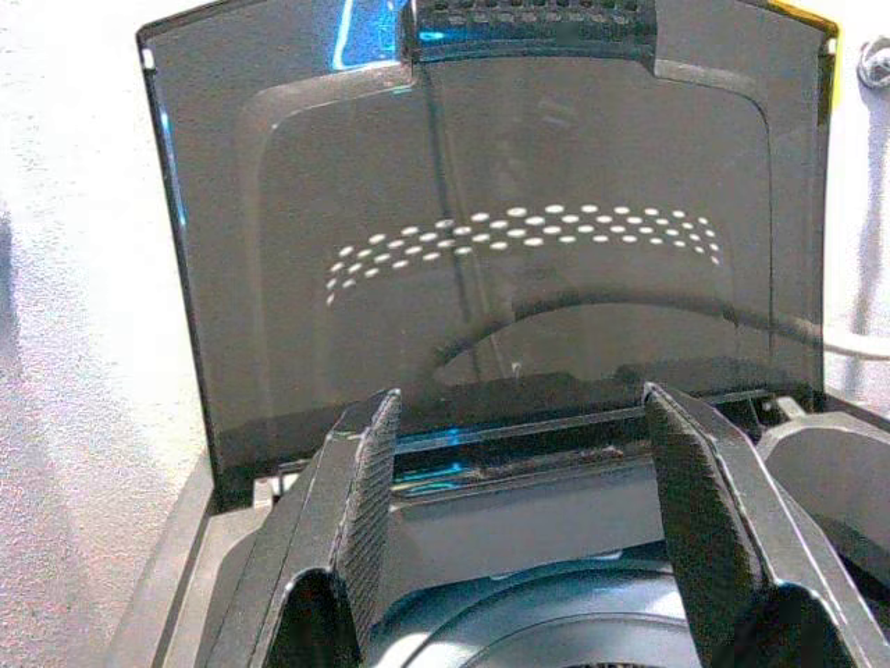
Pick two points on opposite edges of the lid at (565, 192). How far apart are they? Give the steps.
True span ≈ 42.5 cm
Opposite edges: (180, 254), (825, 151)
Apparent span = sqrt((825 - 180)^2 + (254 - 151)^2) = 653 px
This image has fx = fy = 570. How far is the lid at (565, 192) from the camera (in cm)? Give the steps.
Depth = focal length * true span / apparent span = 570 * 42.5 / 653 = 37.1 cm
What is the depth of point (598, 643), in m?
0.461
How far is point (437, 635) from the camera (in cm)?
41.8
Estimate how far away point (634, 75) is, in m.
0.345
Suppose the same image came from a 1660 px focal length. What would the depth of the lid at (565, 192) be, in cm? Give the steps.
Depth = focal length * true span / apparent span = 1660 * 42.5 / 653 = 108.0 cm
